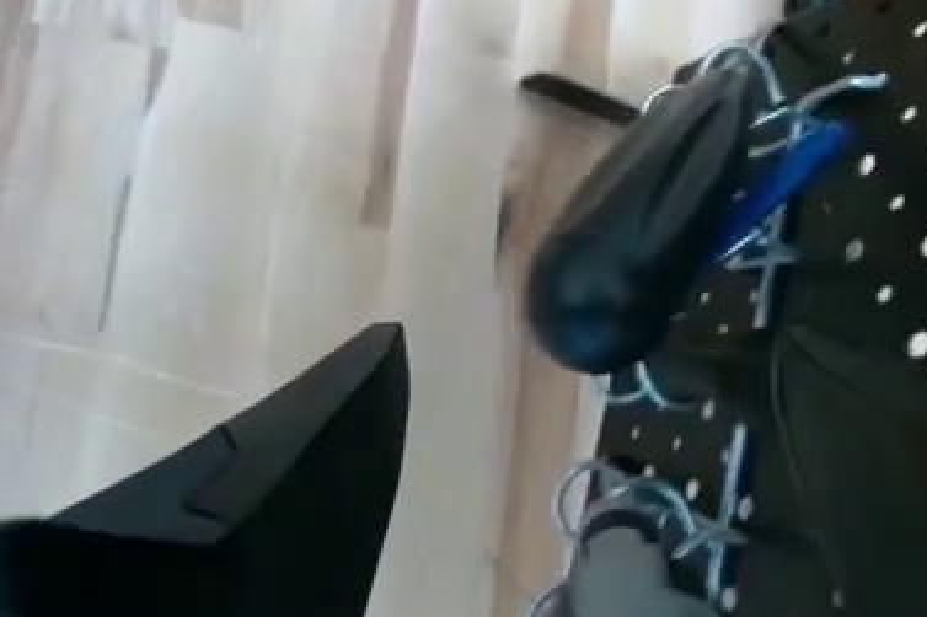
the black handle lateral side: right
end effector to the black handle axial (mm): 88
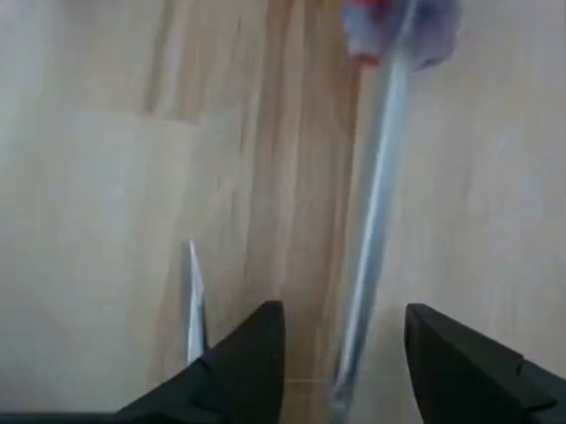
end effector to the screwdriver shaft at (x=367, y=260) axial (mm): 16
